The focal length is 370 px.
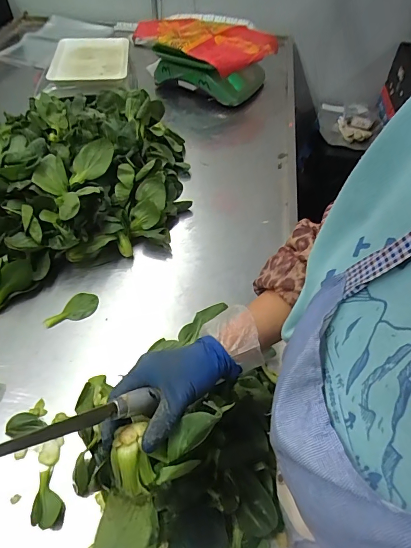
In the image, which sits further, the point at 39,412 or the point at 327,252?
the point at 39,412

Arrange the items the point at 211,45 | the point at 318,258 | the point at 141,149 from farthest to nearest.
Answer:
1. the point at 211,45
2. the point at 141,149
3. the point at 318,258

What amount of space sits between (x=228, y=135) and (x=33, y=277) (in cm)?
68.1

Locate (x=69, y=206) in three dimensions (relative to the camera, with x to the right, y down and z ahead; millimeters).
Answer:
(-220, -108, 596)

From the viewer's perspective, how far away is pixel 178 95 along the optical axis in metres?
1.040

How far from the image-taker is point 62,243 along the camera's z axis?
621 mm

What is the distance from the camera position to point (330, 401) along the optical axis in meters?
0.262

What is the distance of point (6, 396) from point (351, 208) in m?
0.504

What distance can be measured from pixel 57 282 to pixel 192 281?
23.3cm

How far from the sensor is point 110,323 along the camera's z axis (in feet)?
1.964

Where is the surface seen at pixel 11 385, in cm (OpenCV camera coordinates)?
(-27.8, 15.9, 52.6)

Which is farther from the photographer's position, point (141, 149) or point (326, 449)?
point (141, 149)

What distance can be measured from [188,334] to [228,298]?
0.331 feet

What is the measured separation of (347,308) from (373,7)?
145.0 centimetres

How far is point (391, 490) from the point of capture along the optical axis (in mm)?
208

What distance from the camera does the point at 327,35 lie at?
1.305 metres

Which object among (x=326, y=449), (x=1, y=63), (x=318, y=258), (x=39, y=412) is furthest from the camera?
(x=1, y=63)

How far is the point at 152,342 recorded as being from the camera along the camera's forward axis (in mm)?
572

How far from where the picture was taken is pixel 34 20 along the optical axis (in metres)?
1.335

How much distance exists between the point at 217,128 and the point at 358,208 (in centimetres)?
83.4

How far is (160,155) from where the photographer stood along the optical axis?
0.822 meters

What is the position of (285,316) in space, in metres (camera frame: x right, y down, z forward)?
(0.088, 0.046, 0.404)

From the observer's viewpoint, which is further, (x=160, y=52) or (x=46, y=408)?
(x=160, y=52)
